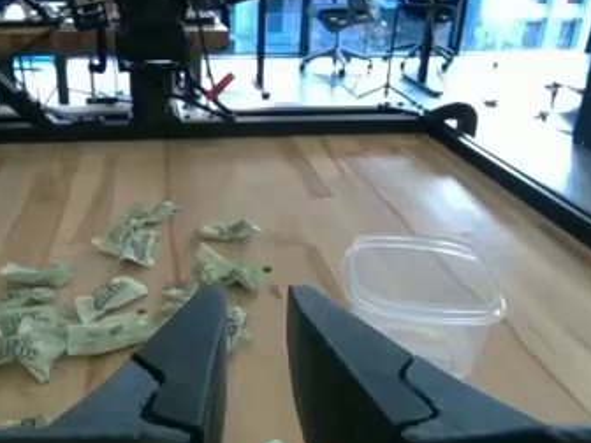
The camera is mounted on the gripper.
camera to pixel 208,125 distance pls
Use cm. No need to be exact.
Close to 74 cm.
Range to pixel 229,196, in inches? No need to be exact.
Close to 23 in.
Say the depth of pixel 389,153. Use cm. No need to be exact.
Depth: 73 cm.
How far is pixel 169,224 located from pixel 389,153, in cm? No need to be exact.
~33 cm
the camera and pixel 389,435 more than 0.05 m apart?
yes
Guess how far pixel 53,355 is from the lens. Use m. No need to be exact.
About 0.32 m from the camera.
